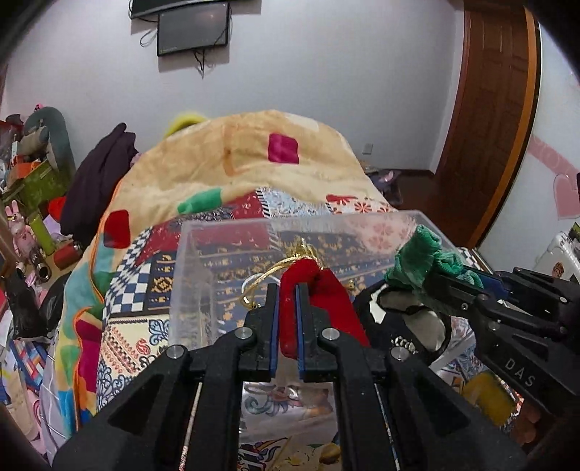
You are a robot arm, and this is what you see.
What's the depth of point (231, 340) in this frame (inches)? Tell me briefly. 2.9 in.
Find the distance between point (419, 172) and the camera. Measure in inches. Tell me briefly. 74.8 in from the camera.
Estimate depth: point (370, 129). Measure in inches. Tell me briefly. Estimated at 58.3 in.
